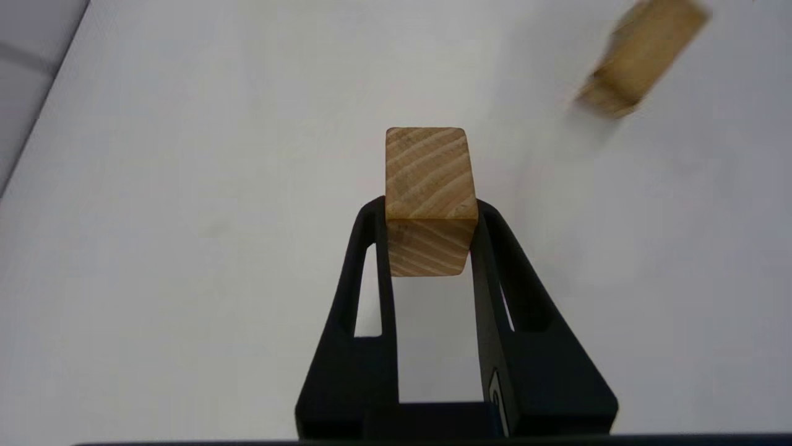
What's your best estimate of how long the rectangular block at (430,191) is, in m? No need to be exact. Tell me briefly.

Judging from the image, the rectangular block at (430,191) is about 0.05 meters long.

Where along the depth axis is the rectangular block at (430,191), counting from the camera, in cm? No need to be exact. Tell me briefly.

From where the picture was taken, the rectangular block at (430,191) is about 11 centimeters away.

